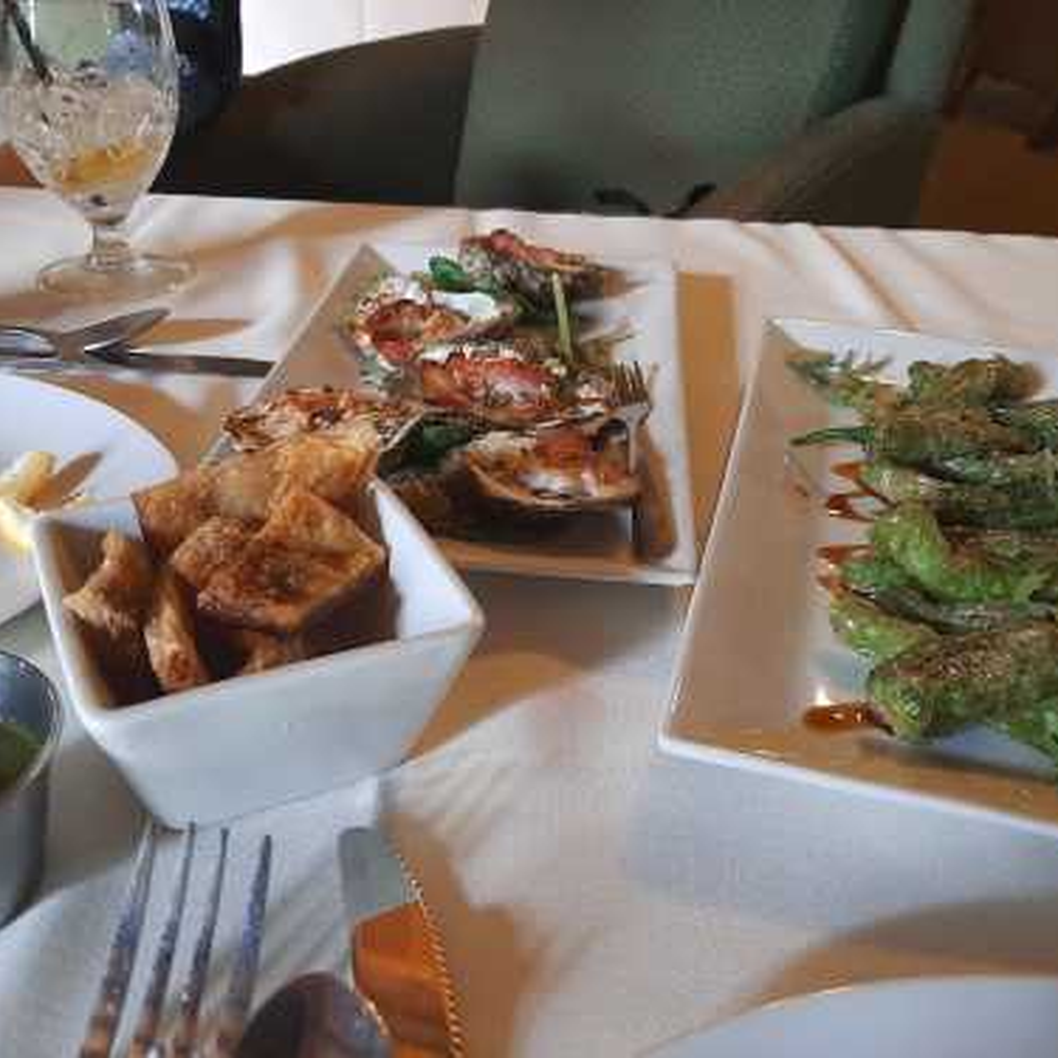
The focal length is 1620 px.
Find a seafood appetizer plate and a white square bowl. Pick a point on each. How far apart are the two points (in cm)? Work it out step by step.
Seafood appetizer plate: at (517, 410), depth ≈ 66.7 cm
White square bowl: at (280, 703), depth ≈ 46.3 cm
Gap in the image plane ≈ 12.1 cm
Depth gap = 66.7 - 46.3 = 20.4 cm
Total distance = sqrt(gap in the image plane^2 + depth gap^2) = sqrt(12.1^2 + 20.4^2) = 23.7 cm
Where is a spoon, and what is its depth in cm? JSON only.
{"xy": [4, 337], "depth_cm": 71.4}
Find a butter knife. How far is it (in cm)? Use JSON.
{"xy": [23, 359], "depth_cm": 70.9}
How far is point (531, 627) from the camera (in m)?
0.574
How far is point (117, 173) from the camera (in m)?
0.776
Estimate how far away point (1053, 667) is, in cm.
51.5
